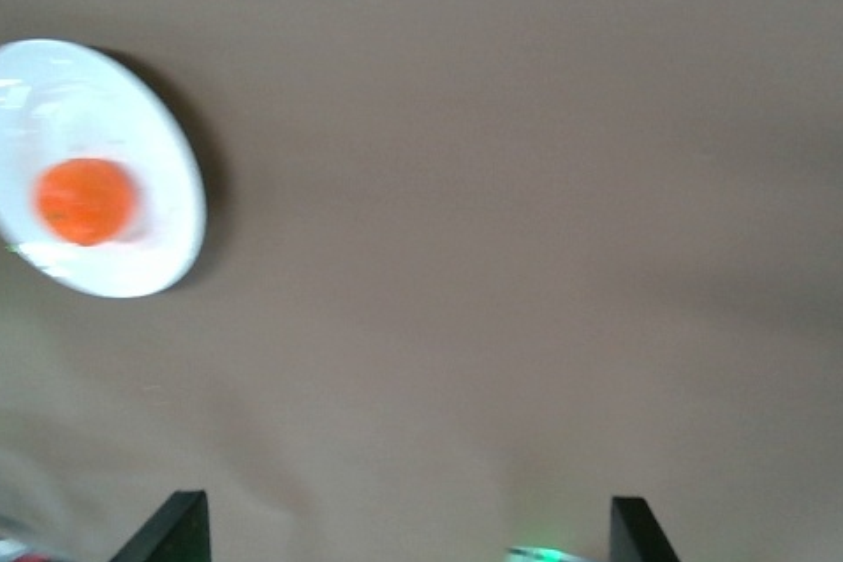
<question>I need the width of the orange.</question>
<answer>Approximately 71 millimetres</answer>
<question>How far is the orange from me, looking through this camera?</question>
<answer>Approximately 546 millimetres</answer>
